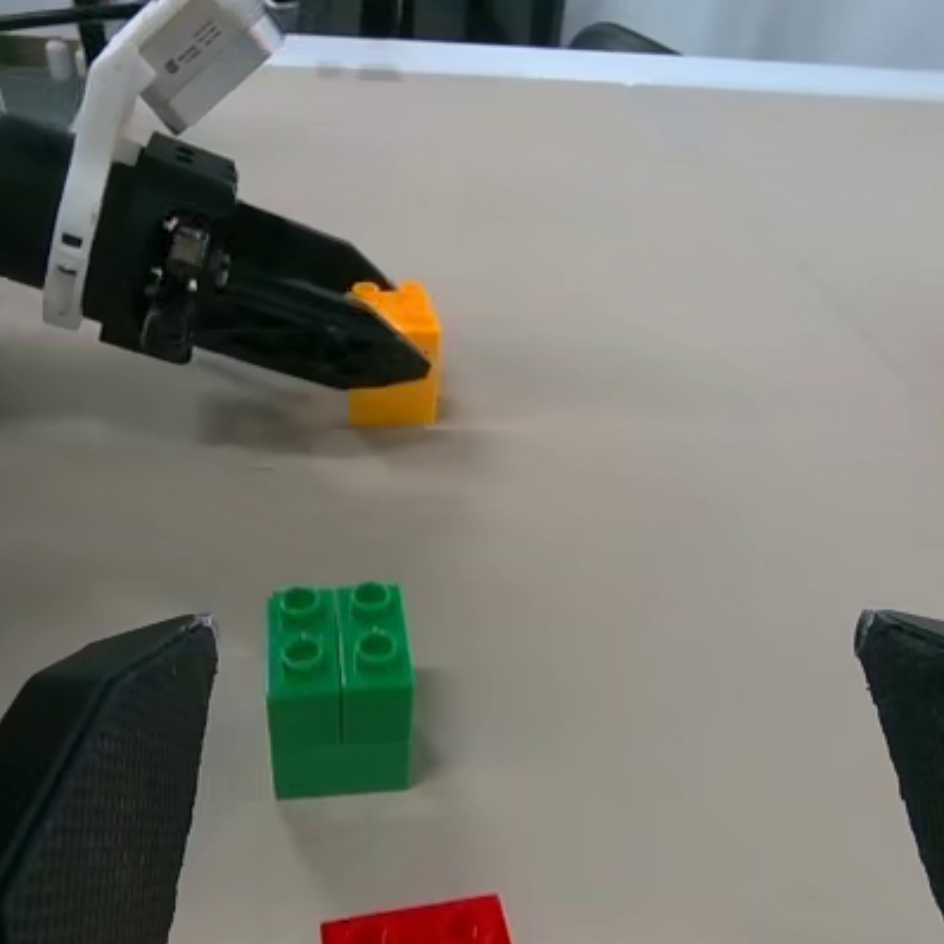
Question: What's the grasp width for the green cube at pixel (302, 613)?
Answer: 1.5 cm

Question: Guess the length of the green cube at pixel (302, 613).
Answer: 3.5 cm

